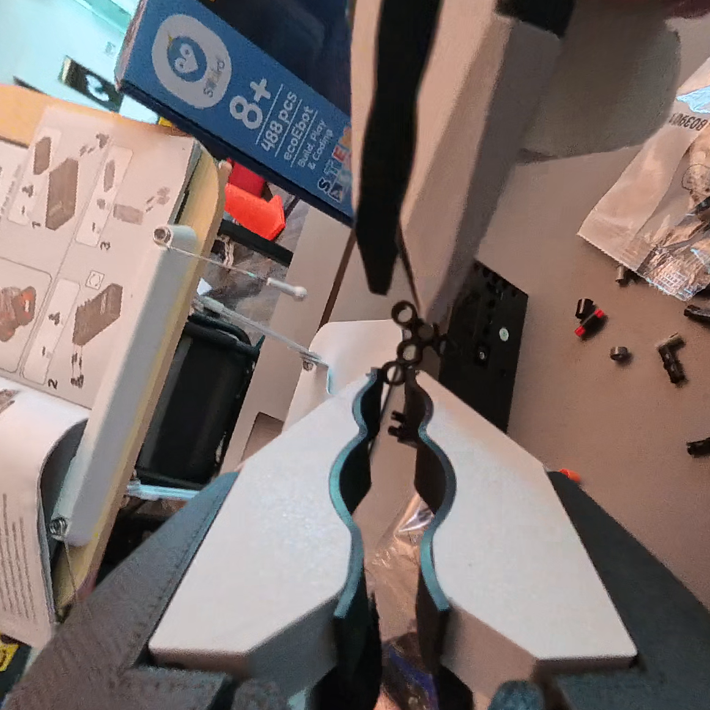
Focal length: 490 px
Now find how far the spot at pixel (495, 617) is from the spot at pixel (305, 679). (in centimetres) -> 2.9 cm
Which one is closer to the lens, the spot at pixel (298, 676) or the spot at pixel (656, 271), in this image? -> the spot at pixel (298, 676)
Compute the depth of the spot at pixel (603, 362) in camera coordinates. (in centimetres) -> 23.2 cm
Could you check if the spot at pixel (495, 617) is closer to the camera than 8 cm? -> yes
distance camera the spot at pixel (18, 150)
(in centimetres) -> 39.1 cm
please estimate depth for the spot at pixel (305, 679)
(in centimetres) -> 6.5 cm
